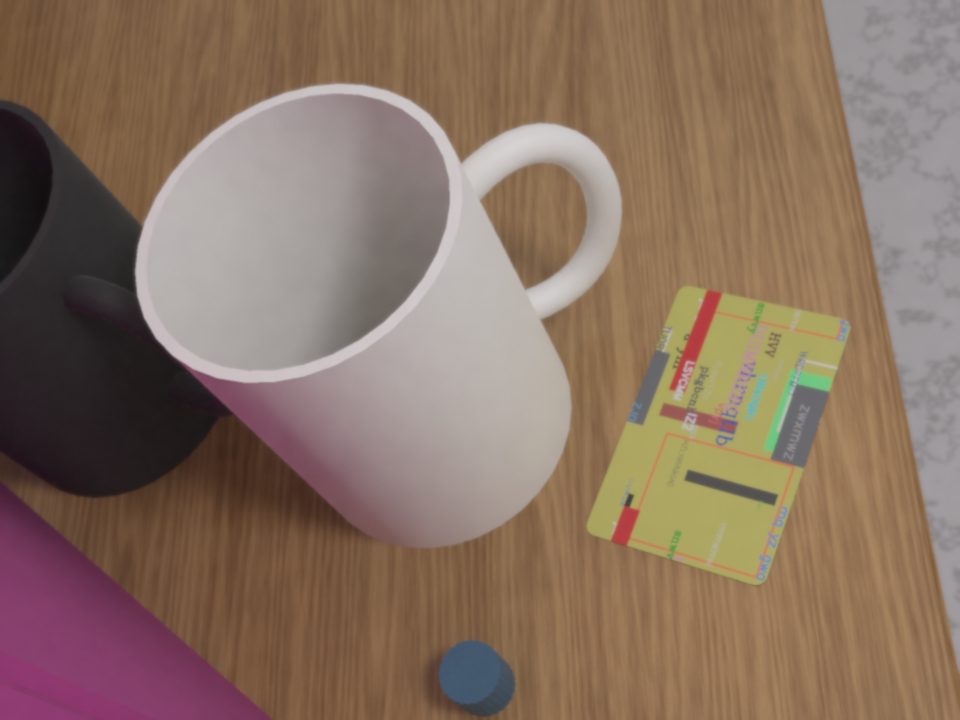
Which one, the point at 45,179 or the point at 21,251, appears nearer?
the point at 45,179

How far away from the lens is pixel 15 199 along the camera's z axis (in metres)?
0.41

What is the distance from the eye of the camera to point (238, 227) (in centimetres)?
35.3

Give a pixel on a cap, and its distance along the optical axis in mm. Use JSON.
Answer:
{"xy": [477, 678], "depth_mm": 345}

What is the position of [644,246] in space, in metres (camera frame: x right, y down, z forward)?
(0.053, -0.037, 0.412)

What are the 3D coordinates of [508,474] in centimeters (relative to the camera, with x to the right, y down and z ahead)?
(0.8, 3.3, 36.3)

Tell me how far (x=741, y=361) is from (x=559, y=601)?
90mm

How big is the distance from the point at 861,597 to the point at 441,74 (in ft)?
0.80

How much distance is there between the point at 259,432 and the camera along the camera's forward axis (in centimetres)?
32.9

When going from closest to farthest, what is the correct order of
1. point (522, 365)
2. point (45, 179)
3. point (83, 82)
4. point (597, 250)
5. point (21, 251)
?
point (522, 365)
point (597, 250)
point (45, 179)
point (21, 251)
point (83, 82)

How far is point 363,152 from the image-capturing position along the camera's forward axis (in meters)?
0.35

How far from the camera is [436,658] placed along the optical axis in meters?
0.37

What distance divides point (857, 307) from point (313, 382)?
17.6cm

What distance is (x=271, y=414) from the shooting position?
307 mm

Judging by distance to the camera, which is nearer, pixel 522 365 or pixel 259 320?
pixel 522 365

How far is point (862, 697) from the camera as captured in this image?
329 mm

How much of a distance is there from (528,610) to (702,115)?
177 millimetres

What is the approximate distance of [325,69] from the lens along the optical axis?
49.1cm
